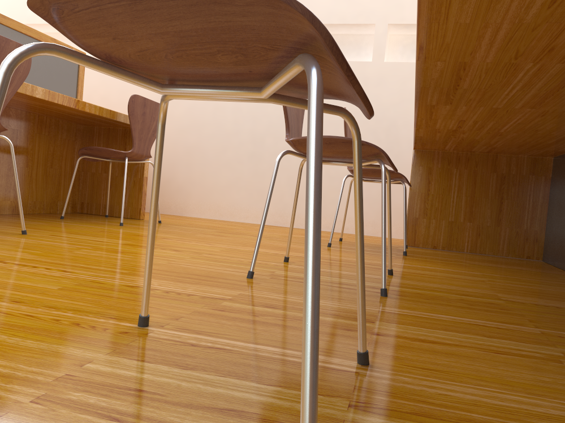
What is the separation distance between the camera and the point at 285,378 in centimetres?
64

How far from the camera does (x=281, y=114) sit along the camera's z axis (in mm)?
3649

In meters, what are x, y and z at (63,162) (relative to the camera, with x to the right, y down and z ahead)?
(-1.32, -0.30, 3.03)

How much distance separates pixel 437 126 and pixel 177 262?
1162mm

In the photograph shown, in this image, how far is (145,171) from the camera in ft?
10.1

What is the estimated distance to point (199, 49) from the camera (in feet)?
1.49

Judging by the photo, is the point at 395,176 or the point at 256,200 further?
the point at 256,200

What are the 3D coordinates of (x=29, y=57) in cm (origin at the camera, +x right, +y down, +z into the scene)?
(-24, -15, 47)

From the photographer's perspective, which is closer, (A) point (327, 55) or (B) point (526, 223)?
(A) point (327, 55)

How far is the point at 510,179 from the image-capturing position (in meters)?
2.74

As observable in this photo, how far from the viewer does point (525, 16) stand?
0.81 meters

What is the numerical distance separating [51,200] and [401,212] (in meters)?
2.24

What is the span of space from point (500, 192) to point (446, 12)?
2.14 metres

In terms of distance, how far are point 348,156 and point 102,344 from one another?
892mm

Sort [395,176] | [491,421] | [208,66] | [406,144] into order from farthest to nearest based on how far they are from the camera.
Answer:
[406,144] → [395,176] → [491,421] → [208,66]

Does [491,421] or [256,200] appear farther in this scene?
[256,200]

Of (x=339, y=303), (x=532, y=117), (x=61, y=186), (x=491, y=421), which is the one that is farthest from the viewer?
(x=61, y=186)

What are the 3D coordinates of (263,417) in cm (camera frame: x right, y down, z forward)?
(-2, 22, 53)

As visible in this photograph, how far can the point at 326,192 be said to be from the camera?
141 inches

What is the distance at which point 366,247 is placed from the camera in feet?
8.59

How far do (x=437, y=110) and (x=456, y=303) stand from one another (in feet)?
2.29

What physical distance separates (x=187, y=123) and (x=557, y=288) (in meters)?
2.86

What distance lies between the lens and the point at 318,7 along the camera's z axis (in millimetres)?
3573
